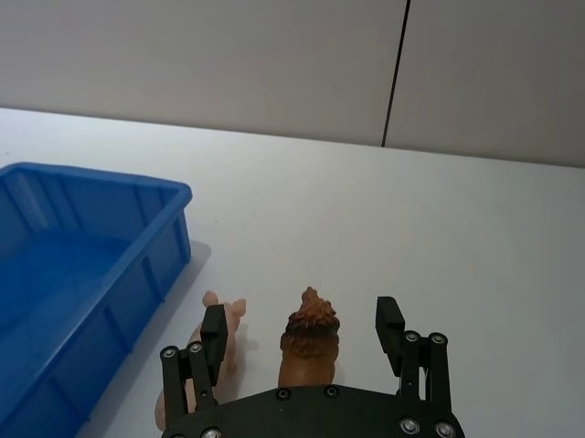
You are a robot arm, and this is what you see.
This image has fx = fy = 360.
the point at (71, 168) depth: 31.8 centimetres
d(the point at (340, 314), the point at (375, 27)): 34.6 centimetres
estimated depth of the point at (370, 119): 50.2 centimetres
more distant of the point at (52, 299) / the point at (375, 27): the point at (375, 27)
